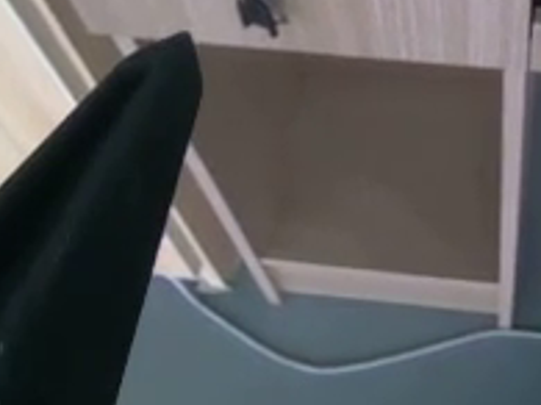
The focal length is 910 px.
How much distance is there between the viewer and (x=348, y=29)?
22.42 inches

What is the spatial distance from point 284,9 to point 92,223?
475 mm

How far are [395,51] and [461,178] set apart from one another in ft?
1.568

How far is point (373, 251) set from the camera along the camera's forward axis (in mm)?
1017

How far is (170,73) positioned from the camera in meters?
0.128

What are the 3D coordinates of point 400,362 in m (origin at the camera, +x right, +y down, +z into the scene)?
(0.155, 0.184, 1.089)

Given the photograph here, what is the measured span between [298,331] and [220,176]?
0.314 metres

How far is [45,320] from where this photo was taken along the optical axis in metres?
0.095

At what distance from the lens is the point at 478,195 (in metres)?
1.020

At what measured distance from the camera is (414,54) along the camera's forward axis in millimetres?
578

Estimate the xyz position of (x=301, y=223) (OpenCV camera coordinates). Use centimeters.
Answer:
(3.8, 2.3, 104.8)

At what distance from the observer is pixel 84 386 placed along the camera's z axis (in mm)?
105

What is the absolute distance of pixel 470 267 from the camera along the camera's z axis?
3.238ft

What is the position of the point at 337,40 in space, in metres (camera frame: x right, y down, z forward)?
(0.043, -0.102, 0.583)

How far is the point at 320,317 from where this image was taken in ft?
3.723
